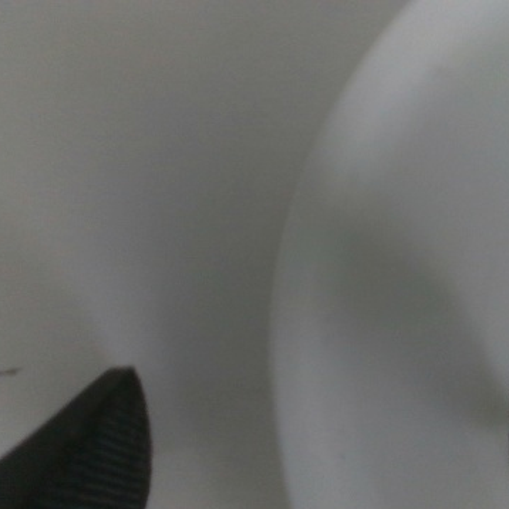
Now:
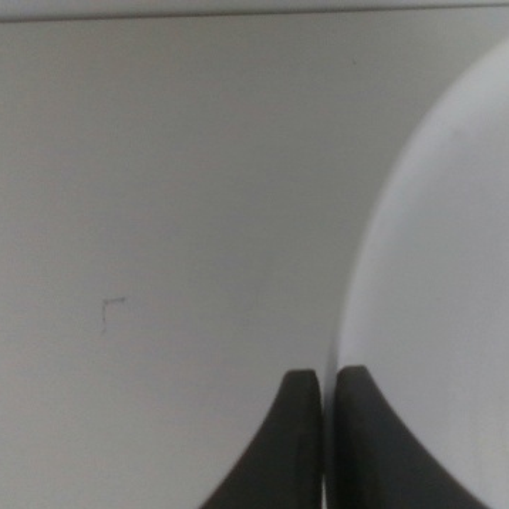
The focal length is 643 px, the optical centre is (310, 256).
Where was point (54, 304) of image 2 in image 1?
out of view
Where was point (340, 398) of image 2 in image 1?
on the gripper
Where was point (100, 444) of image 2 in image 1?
out of view
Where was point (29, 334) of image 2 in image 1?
out of view
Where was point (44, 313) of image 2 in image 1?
out of view
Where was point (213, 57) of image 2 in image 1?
out of view
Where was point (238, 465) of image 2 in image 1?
on the gripper
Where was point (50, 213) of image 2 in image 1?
out of view
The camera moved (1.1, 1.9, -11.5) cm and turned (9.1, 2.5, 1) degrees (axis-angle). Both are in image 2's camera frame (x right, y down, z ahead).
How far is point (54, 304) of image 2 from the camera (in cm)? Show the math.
Same point in image 1: out of view, so can't triangulate
Estimated depth ~ 23.4 cm
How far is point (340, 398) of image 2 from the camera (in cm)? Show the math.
Same point in image 1: it moves with the camera, so can't triangulate
Estimated depth ~ 10.3 cm
